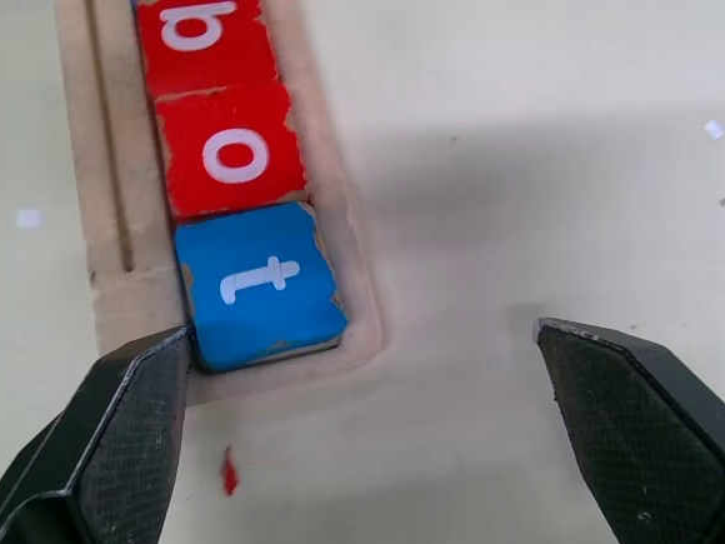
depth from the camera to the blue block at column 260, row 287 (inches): 4.1
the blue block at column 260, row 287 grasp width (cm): 3.0
